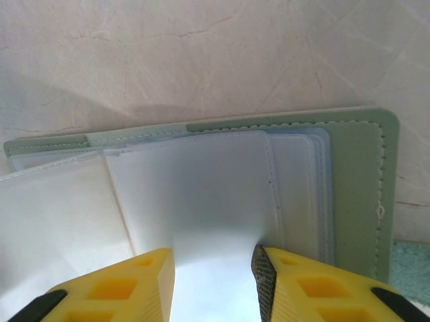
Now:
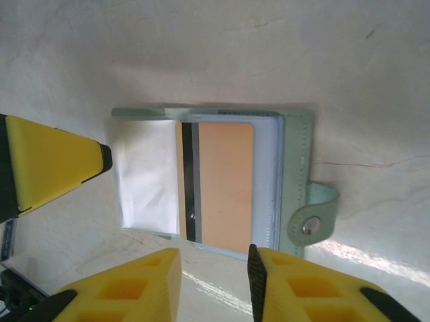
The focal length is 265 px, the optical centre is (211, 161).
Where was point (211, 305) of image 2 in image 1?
out of view
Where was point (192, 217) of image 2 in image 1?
hidden
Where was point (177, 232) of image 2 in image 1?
hidden
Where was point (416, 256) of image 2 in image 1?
out of view
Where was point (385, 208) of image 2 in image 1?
out of view
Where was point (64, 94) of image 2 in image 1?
out of view
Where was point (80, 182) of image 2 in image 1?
moved
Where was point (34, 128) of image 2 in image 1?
out of view
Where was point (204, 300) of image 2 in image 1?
out of view
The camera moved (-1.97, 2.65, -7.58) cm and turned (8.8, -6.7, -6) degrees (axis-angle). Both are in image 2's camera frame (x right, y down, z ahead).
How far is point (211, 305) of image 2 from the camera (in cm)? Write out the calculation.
Match in image 1: out of view, so can't triangulate
Depth ≈ 21.4 cm
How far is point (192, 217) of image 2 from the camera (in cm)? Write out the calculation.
Match in image 1: hidden, so can't triangulate
Depth ≈ 19.1 cm
